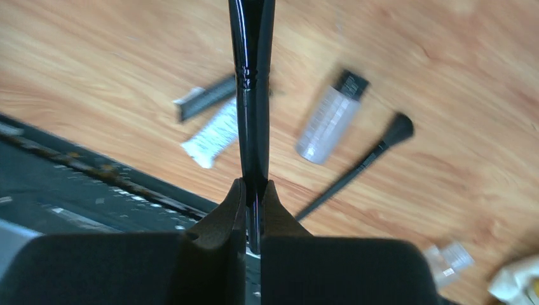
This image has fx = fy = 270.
Q: how far away is the black brush located at (399, 133) from the white squeeze tube located at (216, 136)
Report lengths in centimetres.
A: 18.6 cm
Q: Quick check: width of the black cap located at (351, 85)? Report lengths in centimetres.
A: 2.4 cm
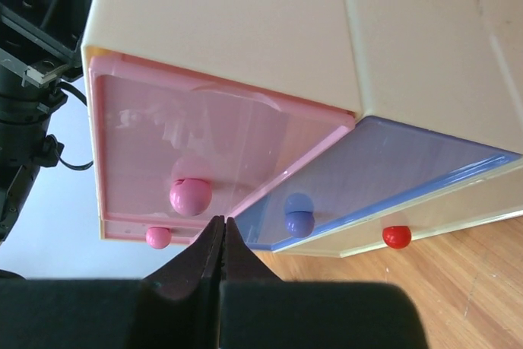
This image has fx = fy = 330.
Q: how far away is the red knob located at (397, 235) from the pink knob located at (191, 190)
Report lengths in centimetres.
A: 15.7 cm
Q: Quick check: width of the pink knob located at (191, 190)? Report lengths in centimetres.
A: 2.0 cm
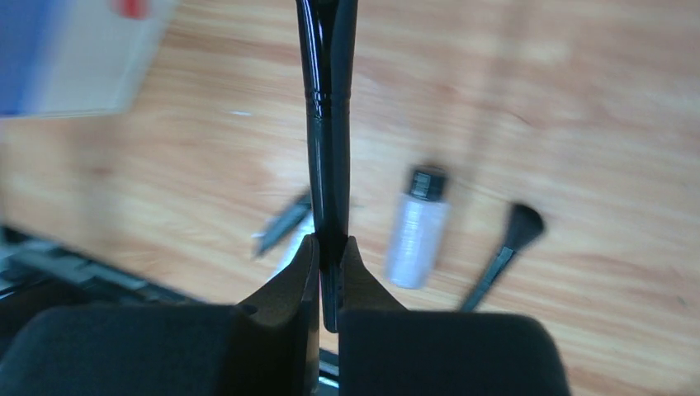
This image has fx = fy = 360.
Q: how far away is the black cap located at (428, 179) from the white squeeze tube located at (423, 208)
Report lengths in centimetres.
A: 2.1 cm
Q: Quick check: width of the white squeeze tube located at (423, 208)? Report lengths in centimetres.
A: 3.6 cm
